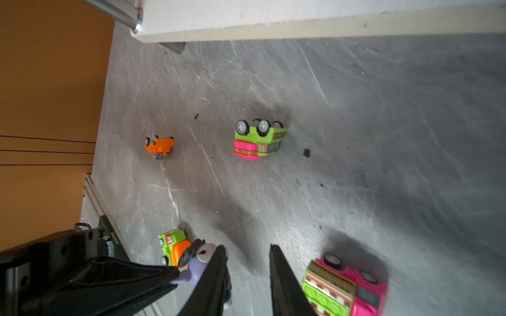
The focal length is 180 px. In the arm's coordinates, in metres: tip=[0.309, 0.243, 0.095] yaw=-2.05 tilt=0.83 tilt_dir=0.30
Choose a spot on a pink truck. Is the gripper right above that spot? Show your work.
Pink truck: at (344, 287)
Going straight down, the gripper lands at: (300, 218)
Gap right in the image ≈ 0.039 m
Gap up in the image ≈ -0.027 m
Image right, in the arm's axes = (cos(yaw), sin(yaw)) = (cos(-2.05), sin(-2.05)) = (-0.461, -0.887)
Image up, in the arm's axes = (-sin(yaw), cos(yaw)) = (0.887, -0.461)
Move = gap right * image right + gap up * image up = 0.039 * (-0.461, -0.887) + (-0.027) * (0.887, -0.461) = (-0.042, -0.022) m
New position = tip + move = (0.309, 0.243) + (-0.042, -0.022) = (0.267, 0.221) m
Distance to move = sqrt((-0.042)^2 + (-0.022)^2) = 0.047 m
Lined up (within 0.02 m)? 0.047 >= 0.02, so no
